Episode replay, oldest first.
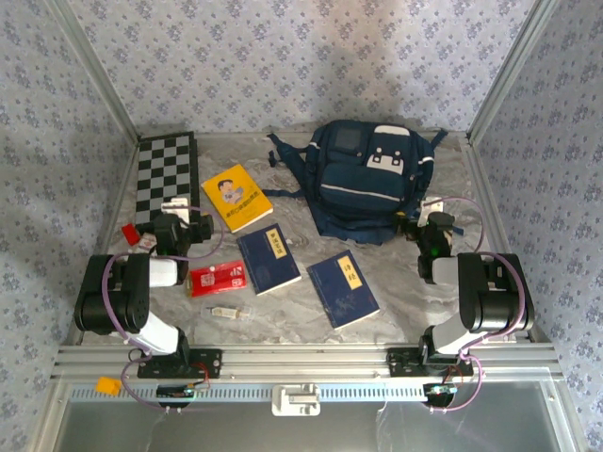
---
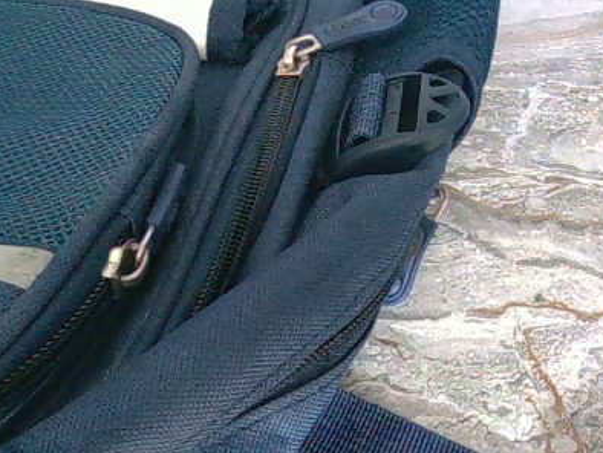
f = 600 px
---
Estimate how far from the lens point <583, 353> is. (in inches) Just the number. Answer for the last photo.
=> 6.9
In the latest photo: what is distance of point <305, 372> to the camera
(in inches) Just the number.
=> 4.9
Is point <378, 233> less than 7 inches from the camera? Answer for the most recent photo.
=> yes
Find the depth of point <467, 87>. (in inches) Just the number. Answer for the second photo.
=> 6.8
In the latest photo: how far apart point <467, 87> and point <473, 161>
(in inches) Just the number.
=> 2.6
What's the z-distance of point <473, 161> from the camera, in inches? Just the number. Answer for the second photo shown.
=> 9.2
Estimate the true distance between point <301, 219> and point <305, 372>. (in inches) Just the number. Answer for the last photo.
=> 1.7
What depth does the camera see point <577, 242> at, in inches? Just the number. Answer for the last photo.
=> 8.1
